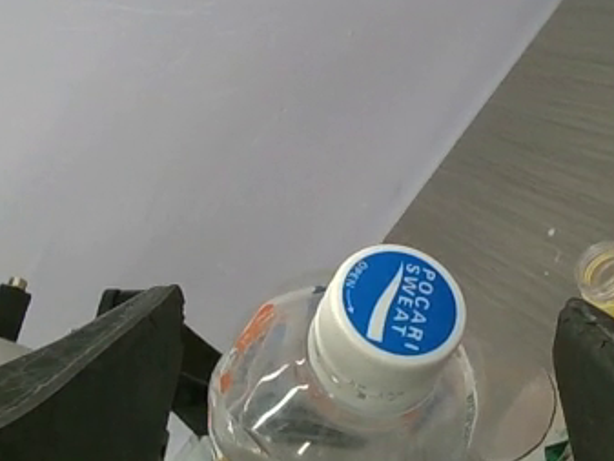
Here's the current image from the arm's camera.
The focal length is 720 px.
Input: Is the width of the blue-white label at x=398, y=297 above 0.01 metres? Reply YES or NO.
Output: YES
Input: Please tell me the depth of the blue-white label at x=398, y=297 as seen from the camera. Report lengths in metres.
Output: Roughly 0.148 metres from the viewpoint.
